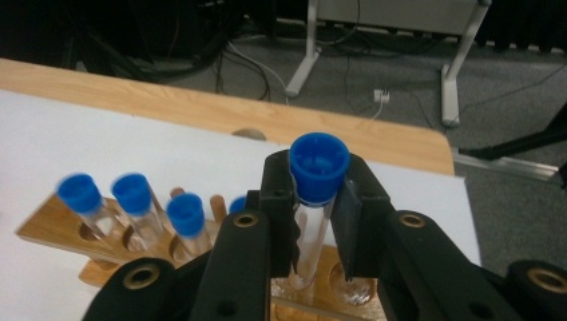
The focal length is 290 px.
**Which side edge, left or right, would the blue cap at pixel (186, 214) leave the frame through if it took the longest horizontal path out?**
right

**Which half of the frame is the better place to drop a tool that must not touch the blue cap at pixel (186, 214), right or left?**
right

